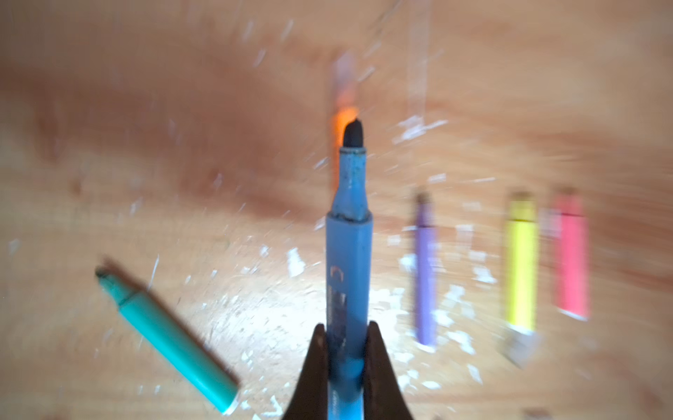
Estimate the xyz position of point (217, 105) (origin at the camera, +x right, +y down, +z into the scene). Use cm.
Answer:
(-8.5, -6.1, 15.9)

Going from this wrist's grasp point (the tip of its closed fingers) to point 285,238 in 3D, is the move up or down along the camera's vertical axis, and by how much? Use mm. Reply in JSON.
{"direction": "up", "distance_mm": 26}

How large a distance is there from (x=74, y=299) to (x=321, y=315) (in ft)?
0.52

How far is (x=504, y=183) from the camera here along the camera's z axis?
218mm

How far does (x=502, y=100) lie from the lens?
8.38 inches

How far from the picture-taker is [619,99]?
9.73 inches

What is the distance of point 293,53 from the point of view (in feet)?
0.55

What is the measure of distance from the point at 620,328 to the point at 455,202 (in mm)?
262

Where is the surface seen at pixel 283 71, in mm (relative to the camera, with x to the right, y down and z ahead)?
(-42, -87, 168)

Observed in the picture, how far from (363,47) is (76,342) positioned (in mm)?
269

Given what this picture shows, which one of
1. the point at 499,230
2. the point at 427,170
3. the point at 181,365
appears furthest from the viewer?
the point at 499,230

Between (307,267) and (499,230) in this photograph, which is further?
(499,230)

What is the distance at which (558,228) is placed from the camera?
0.24 metres

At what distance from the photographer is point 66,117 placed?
0.14 meters

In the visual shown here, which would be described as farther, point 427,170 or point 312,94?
point 427,170

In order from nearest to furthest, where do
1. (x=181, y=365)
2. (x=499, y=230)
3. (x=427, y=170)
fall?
(x=181, y=365), (x=427, y=170), (x=499, y=230)

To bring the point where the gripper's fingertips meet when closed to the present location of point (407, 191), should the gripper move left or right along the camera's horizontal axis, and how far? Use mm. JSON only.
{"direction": "right", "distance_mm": 55}

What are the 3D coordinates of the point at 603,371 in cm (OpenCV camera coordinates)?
(29.3, 17.9, 26.5)

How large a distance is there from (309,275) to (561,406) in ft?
1.01

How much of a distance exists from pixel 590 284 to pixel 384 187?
0.846 feet

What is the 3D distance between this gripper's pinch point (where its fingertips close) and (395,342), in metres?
0.13

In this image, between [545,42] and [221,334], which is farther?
[545,42]

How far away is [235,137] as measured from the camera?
6.42 inches

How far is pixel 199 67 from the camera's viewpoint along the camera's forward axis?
0.16 m

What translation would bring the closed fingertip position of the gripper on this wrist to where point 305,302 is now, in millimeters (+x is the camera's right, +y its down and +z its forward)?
(-28, 21, 87)

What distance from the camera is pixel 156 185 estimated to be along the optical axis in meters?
0.15

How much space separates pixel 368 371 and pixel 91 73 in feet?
0.70
